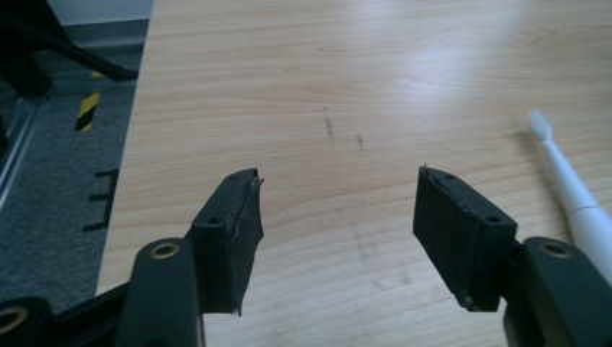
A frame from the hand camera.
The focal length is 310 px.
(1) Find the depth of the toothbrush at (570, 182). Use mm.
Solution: I'd estimate 193 mm.
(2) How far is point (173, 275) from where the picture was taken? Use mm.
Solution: I'd say 58 mm.
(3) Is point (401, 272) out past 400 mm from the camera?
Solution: No.
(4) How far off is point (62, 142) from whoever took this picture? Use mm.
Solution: Looks like 1091 mm.
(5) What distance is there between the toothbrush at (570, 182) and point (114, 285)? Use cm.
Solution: Looks like 27.6 cm.
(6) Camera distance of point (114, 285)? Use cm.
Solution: Depth: 17.0 cm.
